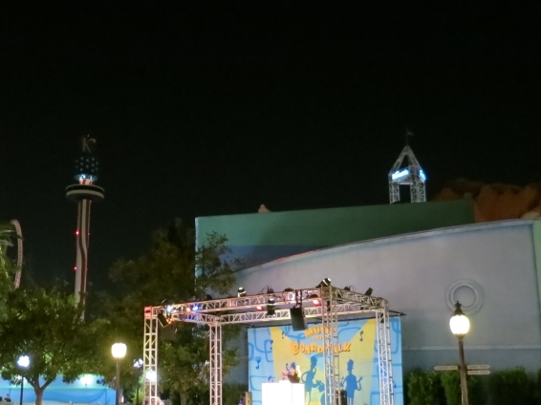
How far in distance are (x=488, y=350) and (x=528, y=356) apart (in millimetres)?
1348

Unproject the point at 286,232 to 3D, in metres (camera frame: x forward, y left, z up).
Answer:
(38.27, -0.84, -1.68)

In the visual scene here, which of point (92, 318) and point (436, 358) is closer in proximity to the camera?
point (436, 358)

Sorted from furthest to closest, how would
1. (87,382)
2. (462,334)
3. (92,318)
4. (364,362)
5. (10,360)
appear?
(87,382)
(92,318)
(10,360)
(364,362)
(462,334)

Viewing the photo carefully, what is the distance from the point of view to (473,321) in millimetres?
26296

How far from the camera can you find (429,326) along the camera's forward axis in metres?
27.1

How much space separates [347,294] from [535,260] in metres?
9.38

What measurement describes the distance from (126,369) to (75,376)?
9.67 ft

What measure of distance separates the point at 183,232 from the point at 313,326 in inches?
613

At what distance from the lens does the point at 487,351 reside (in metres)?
25.9

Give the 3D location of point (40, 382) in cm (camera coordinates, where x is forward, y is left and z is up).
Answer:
(3535, 1194, -936)

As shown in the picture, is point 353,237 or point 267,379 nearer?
point 267,379

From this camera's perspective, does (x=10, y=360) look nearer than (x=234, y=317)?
No

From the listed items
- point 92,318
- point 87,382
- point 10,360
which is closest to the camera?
point 10,360

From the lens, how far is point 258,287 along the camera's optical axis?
33.0 metres

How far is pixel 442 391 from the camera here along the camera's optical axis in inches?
980

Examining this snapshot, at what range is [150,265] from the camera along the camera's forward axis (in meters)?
30.9

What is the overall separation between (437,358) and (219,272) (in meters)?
10.6

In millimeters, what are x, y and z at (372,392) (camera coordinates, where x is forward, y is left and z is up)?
(23851, -3476, -6514)

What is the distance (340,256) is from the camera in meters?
30.2

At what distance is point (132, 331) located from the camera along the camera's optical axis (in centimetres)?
2939

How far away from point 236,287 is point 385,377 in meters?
13.5

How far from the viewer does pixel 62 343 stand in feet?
99.0
